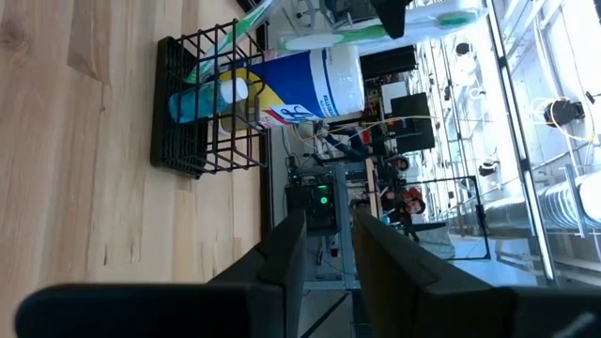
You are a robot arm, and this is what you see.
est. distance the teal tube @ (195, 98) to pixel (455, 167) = 4.69m
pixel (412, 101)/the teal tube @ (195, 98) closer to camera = The teal tube @ (195, 98)
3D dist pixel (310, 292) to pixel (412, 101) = 2.52m
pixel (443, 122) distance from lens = 4.56m
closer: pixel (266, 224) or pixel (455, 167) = Pixel (266, 224)
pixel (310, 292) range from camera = 3.44m
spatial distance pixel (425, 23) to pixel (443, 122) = 4.78m
